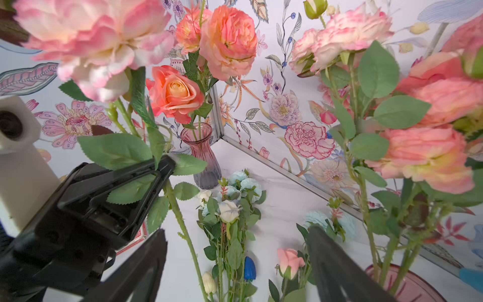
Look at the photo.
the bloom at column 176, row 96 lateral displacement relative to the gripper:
left by 8.2 centimeters
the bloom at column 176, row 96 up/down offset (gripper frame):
up by 4.1 centimeters
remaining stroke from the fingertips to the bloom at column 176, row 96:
17.1 centimeters
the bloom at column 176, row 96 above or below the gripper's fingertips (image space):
above
